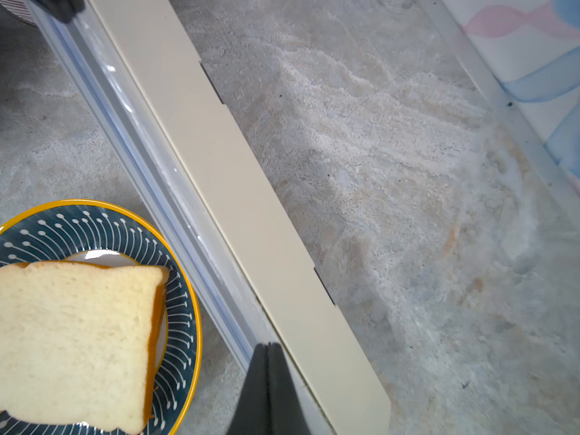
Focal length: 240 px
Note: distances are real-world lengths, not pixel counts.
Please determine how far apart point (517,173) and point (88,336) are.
Straight line: 39.7cm.

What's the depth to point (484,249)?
The depth is 24.1cm.

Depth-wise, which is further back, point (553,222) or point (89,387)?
The more distant is point (553,222).

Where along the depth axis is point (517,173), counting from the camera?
Somewhere near 25.0cm.

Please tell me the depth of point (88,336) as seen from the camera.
The depth is 17.4cm.

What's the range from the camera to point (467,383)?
Roughly 22.9cm.

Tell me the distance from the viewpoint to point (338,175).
23.8cm.

